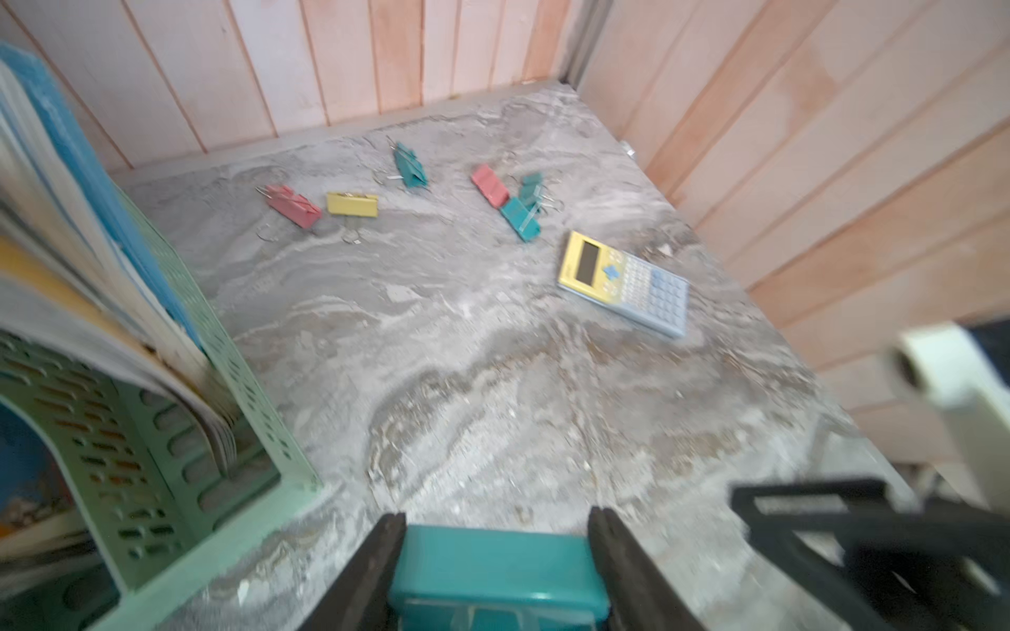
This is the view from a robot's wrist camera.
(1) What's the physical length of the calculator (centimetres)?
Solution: 16.5
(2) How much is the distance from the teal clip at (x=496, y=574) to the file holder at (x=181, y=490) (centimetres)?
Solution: 31.0
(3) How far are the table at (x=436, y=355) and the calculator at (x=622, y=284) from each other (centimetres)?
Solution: 23.3
